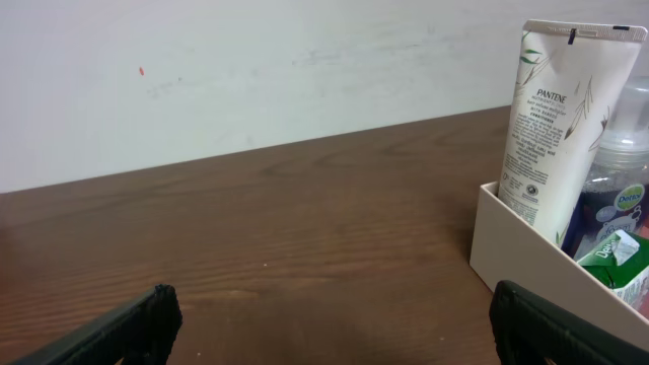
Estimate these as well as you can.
est. distance point (316, 181) to point (82, 22) (centimetres) = 40.8
more distant: point (630, 169) or point (628, 347) = point (630, 169)
farther item, point (356, 292) vs point (316, 181) = point (316, 181)
z offset point (82, 22) from point (209, 241) (centimetres) = 7.7
point (615, 22) observed depth (centimetres) = 60.5
real distance point (615, 22) to point (630, 169) (centimetres) = 56.1
